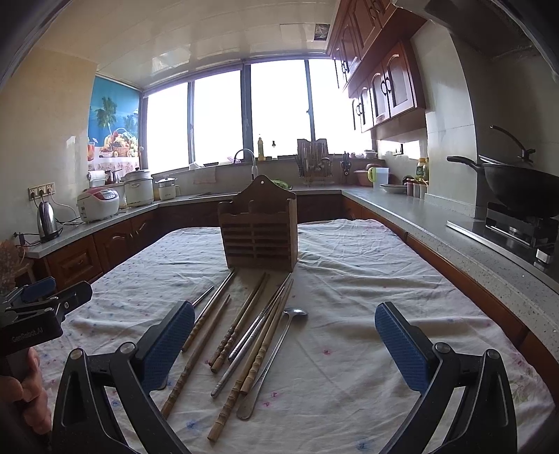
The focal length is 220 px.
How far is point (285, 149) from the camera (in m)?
1.900
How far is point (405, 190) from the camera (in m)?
1.071
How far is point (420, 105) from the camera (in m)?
0.663
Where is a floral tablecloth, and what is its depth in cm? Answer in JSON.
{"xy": [349, 297], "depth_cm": 29.8}
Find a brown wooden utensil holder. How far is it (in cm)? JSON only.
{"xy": [260, 231], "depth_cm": 38.3}
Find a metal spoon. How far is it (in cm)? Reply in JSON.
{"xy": [276, 353], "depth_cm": 20.6}
